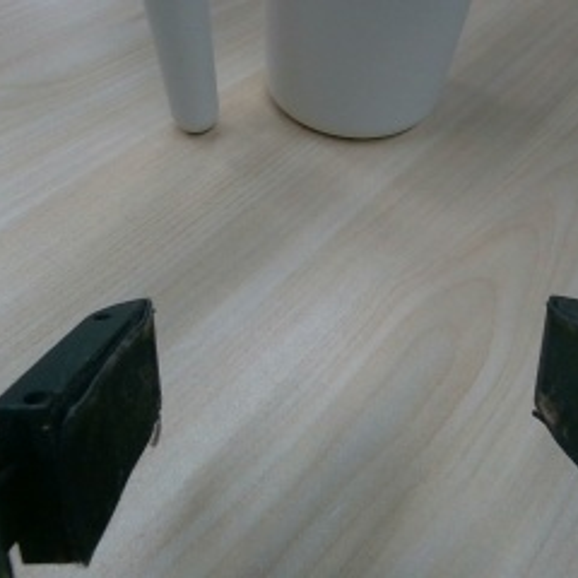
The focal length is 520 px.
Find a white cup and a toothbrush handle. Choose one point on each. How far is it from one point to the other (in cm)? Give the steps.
White cup: pixel (360, 54), depth ~ 16.9 cm
Toothbrush handle: pixel (186, 83), depth ~ 17.4 cm
Gap across the image ~ 5.8 cm
Depth gap = 17.4 - 16.9 = 0.5 cm
Straight-line distance = sqrt(gap across the image**2 + depth gap**2) = sqrt(5.8**2 + 0.5**2) = 5.8 cm
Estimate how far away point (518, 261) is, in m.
0.170
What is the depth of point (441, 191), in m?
0.187
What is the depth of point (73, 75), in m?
0.214
